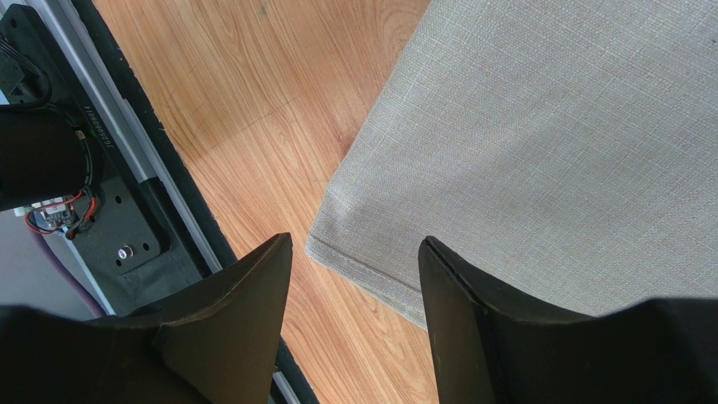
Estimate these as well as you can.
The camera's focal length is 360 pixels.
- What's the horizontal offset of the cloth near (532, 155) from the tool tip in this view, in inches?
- right 3.3 inches
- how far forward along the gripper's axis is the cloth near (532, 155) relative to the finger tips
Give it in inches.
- 1.6 inches
